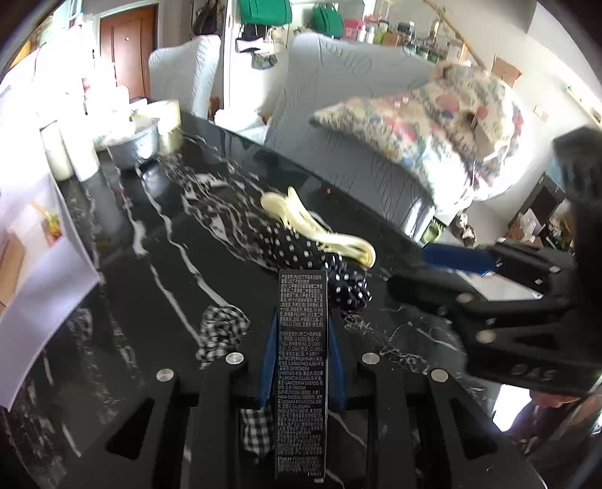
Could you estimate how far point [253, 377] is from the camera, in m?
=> Around 0.073 m.
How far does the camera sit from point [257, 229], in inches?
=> That's 8.0 in.
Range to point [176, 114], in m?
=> Around 0.339 m.
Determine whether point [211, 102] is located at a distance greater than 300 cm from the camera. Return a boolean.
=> false
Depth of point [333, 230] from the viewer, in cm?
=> The camera is 21.2 cm from point [333, 230].
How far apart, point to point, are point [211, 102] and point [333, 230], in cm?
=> Approximately 220.4 cm.
